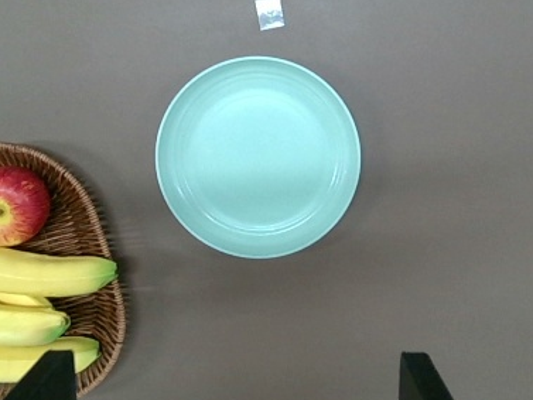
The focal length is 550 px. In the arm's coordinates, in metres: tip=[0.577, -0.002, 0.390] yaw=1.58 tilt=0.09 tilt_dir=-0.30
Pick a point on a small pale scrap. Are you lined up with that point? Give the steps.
Small pale scrap: at (270, 13)
Spot straight below the gripper: (274, 152)
Gap right in the image ≈ -0.002 m
Gap up in the image ≈ 0.136 m
Image right, in the arm's axes = (cos(yaw), sin(yaw)) = (cos(1.58), sin(1.58)) = (-0.009, 1.000)
Image up, in the arm's axes = (-sin(yaw), cos(yaw)) = (-1.000, -0.009)
Move = gap right · image right + gap up · image up = -0.002 · (-0.009, 1.000) + 0.136 · (-1.000, -0.009) = (-0.136, -0.003) m
Goal = tip + move = (0.577, -0.002) + (-0.136, -0.003) = (0.441, -0.005) m
Distance to move = √((-0.136)² + (-0.003)²) = 0.136 m
Lined up (within 0.02 m)? 0.136 ≥ 0.02, so no
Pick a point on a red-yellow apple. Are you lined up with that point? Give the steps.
Red-yellow apple: at (7, 205)
Spot straight below the gripper: (274, 152)
Gap right in the image ≈ -0.242 m
Gap up in the image ≈ -0.036 m
Image right, in the arm's axes = (cos(yaw), sin(yaw)) = (cos(1.58), sin(1.58)) = (-0.009, 1.000)
Image up, in the arm's axes = (-sin(yaw), cos(yaw)) = (-1.000, -0.009)
Move = gap right · image right + gap up · image up = -0.242 · (-0.009, 1.000) + (-0.036) · (-1.000, -0.009) = (0.038, -0.242) m
Goal = tip + move = (0.577, -0.002) + (0.038, -0.242) = (0.615, -0.244) m
Distance to move = √(0.038² + (-0.242)²) = 0.245 m
Lined up (within 0.02 m)? 0.245 ≥ 0.02, so no
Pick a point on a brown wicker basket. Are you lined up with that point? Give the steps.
Brown wicker basket: at (88, 221)
Spot straight below the gripper: (274, 152)
Gap right in the image ≈ -0.186 m
Gap up in the image ≈ -0.064 m
Image right, in the arm's axes = (cos(yaw), sin(yaw)) = (cos(1.58), sin(1.58)) = (-0.009, 1.000)
Image up, in the arm's axes = (-sin(yaw), cos(yaw)) = (-1.000, -0.009)
Move = gap right · image right + gap up · image up = -0.186 · (-0.009, 1.000) + (-0.064) · (-1.000, -0.009) = (0.066, -0.185) m
Goal = tip + move = (0.577, -0.002) + (0.066, -0.185) = (0.643, -0.187) m
Distance to move = √(0.066² + (-0.185)²) = 0.196 m
Lined up (within 0.02 m)? 0.196 ≥ 0.02, so no
